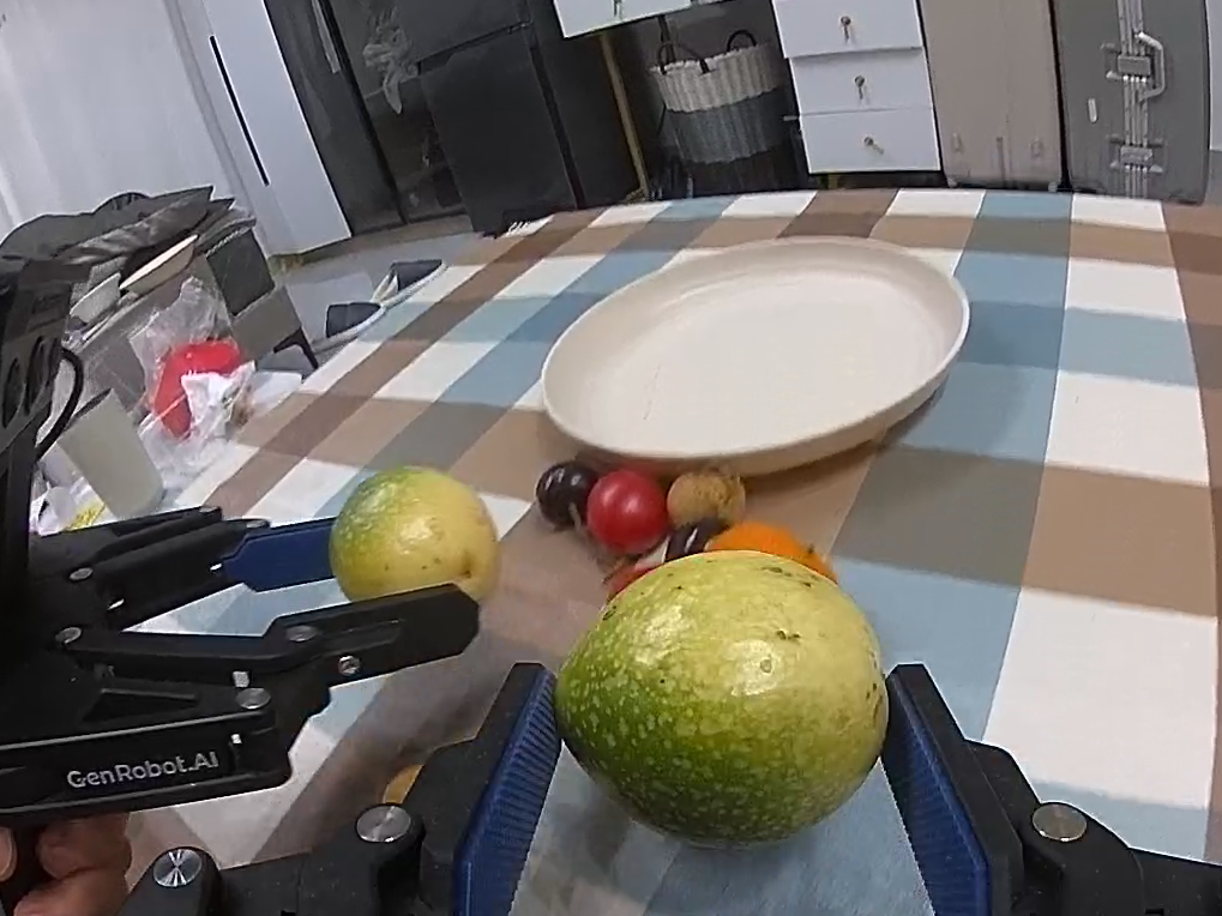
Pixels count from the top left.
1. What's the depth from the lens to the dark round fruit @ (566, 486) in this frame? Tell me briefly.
Around 27.5 cm.
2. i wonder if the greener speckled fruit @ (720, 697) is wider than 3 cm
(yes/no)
yes
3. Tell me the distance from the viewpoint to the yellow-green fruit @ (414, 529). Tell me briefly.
Roughly 17.7 cm from the viewpoint.
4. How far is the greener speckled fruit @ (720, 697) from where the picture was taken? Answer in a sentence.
The greener speckled fruit @ (720, 697) sits about 9.5 cm away.
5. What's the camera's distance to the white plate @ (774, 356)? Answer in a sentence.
It's about 34.4 cm away.
